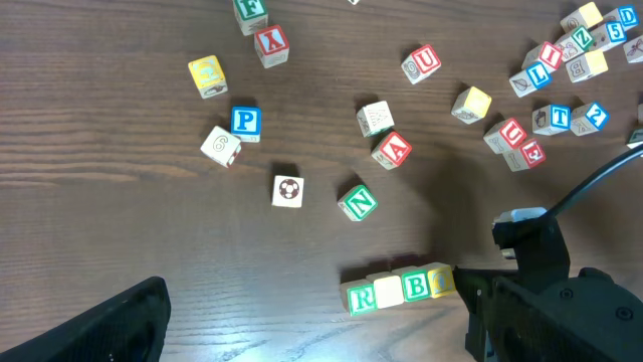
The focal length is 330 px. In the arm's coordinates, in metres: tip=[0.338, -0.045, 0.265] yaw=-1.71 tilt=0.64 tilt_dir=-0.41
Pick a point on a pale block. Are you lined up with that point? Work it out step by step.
Pale block: at (387, 293)
Going straight down, the gripper lands at: (272, 250)
Error right in the image ≈ 0.119 m
Error up in the image ≈ -0.043 m
Image right, in the arm's axes = (cos(yaw), sin(yaw)) = (cos(-1.71), sin(-1.71)) = (-0.139, -0.990)
Image up, in the arm's axes = (-sin(yaw), cos(yaw)) = (0.990, -0.139)
Move = error right · image right + error up · image up = 0.119 · (-0.139, -0.990) + (-0.043) · (0.990, -0.139) = (-0.059, -0.112) m
Goal = tip + move = (0.338, -0.045) + (-0.059, -0.112) = (0.279, -0.157) m
Distance to move = √((-0.059)² + (-0.112)²) = 0.127 m
Lined up (within 0.02 m)? 0.127 ≥ 0.02, so no
